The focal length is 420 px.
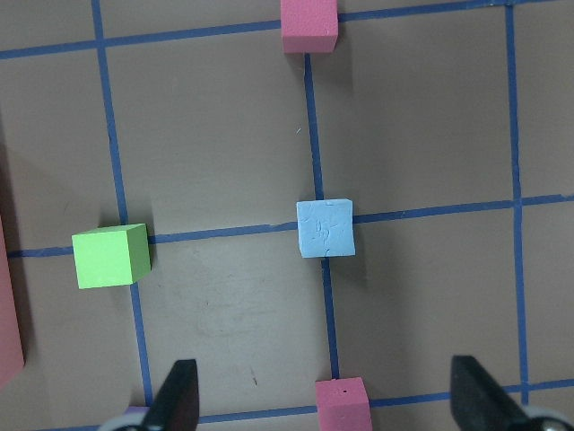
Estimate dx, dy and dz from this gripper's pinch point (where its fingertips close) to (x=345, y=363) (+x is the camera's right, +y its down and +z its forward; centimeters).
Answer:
(5.9, 12.8, 36.8)

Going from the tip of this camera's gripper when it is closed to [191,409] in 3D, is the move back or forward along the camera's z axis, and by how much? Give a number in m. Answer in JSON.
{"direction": "back", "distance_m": 0.024}

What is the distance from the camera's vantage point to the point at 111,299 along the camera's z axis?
521 mm

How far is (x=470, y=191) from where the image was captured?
1.662 feet

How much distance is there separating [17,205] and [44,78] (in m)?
0.157

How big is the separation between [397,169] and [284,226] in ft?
0.505

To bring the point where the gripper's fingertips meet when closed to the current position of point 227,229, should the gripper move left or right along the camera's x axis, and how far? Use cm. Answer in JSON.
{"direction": "left", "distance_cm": 8.9}

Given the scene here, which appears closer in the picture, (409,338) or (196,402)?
(196,402)

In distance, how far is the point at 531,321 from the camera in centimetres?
52.2

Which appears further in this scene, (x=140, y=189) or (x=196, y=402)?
(x=140, y=189)

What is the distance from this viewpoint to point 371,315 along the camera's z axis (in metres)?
0.522

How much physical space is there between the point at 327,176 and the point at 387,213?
0.284 ft

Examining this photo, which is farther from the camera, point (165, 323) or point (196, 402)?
point (165, 323)

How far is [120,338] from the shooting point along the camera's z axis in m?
0.526

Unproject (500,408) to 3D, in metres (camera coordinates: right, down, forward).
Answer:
(0.056, 0.051, 0.111)

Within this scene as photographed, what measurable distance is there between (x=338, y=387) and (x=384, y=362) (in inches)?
2.65

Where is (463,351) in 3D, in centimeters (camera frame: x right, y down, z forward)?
(22.0, 17.0, 52.6)

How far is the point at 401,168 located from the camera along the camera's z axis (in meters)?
0.504

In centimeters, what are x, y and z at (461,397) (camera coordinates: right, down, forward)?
(5.6, 5.9, 13.6)

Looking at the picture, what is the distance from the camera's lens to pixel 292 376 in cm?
53.0

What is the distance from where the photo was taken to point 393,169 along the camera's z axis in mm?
504

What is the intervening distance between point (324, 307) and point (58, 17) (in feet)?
1.542

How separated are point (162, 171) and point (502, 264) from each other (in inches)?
17.05

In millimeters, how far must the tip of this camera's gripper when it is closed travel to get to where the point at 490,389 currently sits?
61

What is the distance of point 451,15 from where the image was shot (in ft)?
1.594
